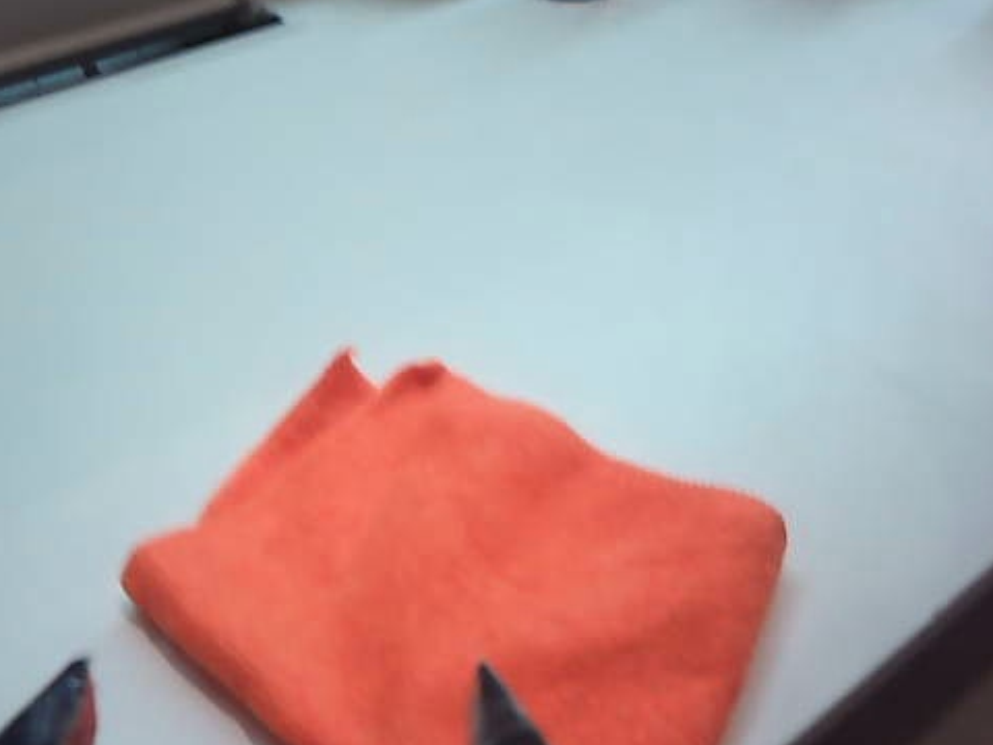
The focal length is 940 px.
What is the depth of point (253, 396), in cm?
39.4
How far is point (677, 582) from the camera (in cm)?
29.1
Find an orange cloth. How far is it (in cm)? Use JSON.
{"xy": [485, 592], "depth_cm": 29.9}
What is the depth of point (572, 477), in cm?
33.3
